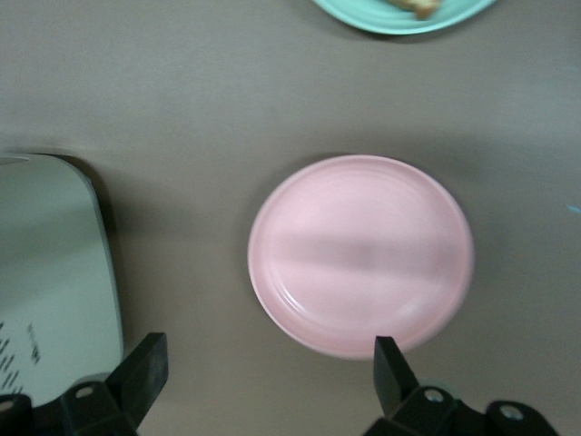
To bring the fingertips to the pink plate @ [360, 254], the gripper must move 0.07m to the right, 0.02m up and 0.17m forward.
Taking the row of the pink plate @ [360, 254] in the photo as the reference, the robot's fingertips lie below it.
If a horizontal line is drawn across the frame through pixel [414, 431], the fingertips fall above it.
